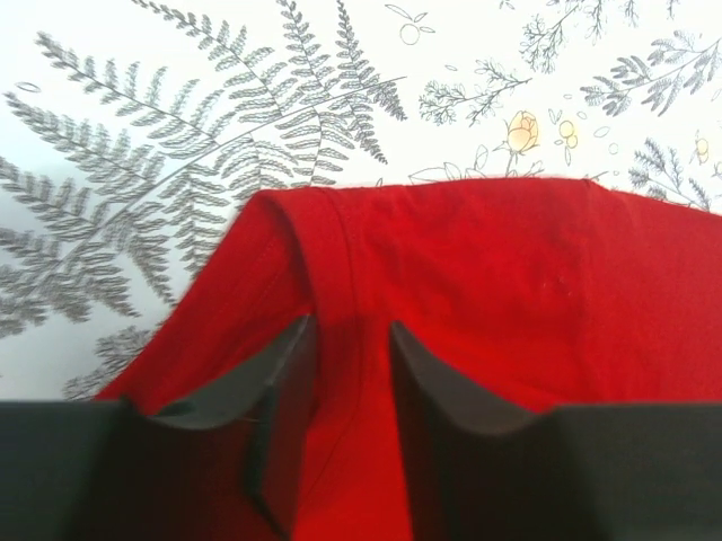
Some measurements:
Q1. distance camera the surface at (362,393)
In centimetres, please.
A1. Estimated at 17.6 centimetres.

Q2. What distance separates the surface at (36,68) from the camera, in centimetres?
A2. Looks like 12.6 centimetres.

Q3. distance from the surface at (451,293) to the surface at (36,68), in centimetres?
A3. ~15.9 centimetres

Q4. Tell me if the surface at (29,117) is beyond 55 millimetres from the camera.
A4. Yes.

